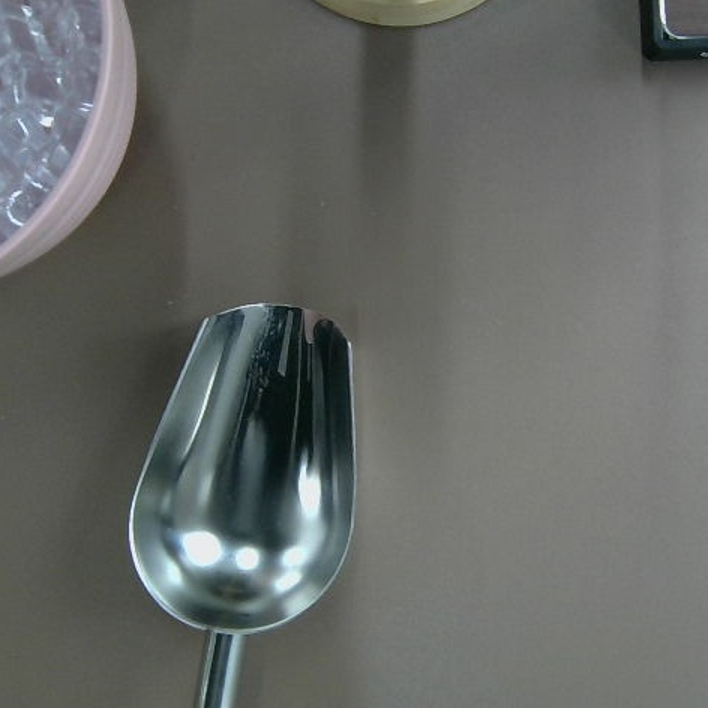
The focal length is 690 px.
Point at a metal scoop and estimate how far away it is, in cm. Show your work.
Location: (240, 513)
Opposite edges: (207, 628), (307, 311)
Size in pixels = sqrt((307 - 207)^2 + (628 - 311)^2) = 332 px
True size ≈ 14.9 cm
Distance = focal length * true size / size in pixels = 690 * 14.9 / 332 = 31.0 cm
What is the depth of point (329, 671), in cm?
35.2
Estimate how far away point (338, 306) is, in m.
0.348
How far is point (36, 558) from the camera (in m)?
0.345
